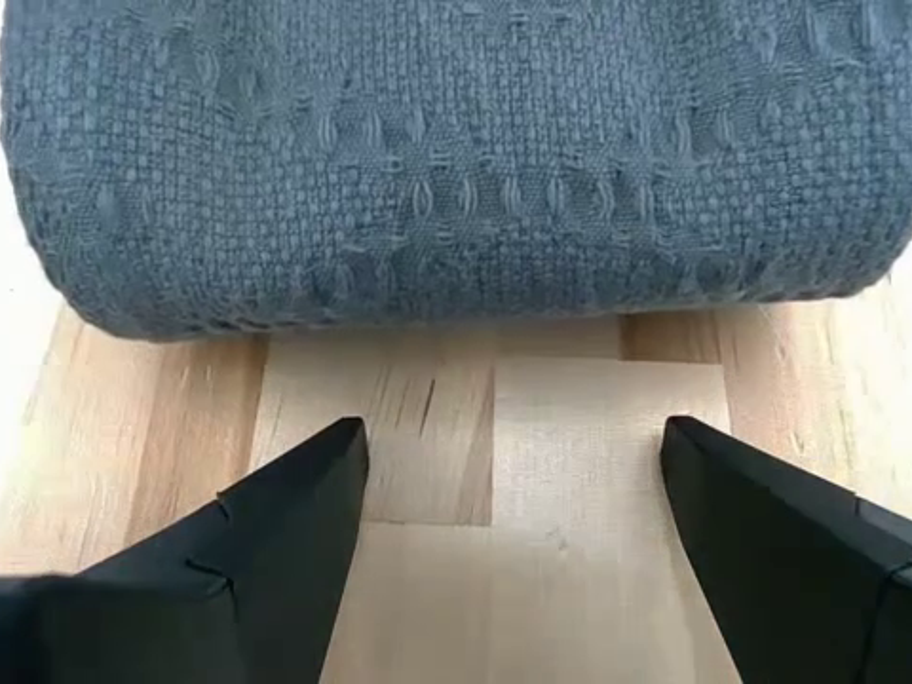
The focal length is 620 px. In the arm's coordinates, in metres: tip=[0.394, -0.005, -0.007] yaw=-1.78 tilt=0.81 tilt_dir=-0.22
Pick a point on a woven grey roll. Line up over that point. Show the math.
Woven grey roll: at (466, 164)
Spot straight below the gripper: (523, 455)
Error right in the image ~ -0.011 m
Error up in the image ~ 0.028 m
Image right, in the arm's axes = (cos(yaw), sin(yaw)) = (cos(-1.78), sin(-1.78)) = (-0.208, -0.978)
Image up, in the arm's axes = (-sin(yaw), cos(yaw)) = (0.978, -0.208)
Move = error right * image right + error up * image up = -0.011 * (-0.208, -0.978) + 0.028 * (0.978, -0.208) = (0.030, 0.005) m
New position = tip + move = (0.394, -0.005) + (0.030, 0.005) = (0.424, 0.000) m
Length of the move = sqrt(0.030**2 + 0.005**2) = 0.030 m
Lined up before the move (within 0.02 m)? 0.030 >= 0.02, so no
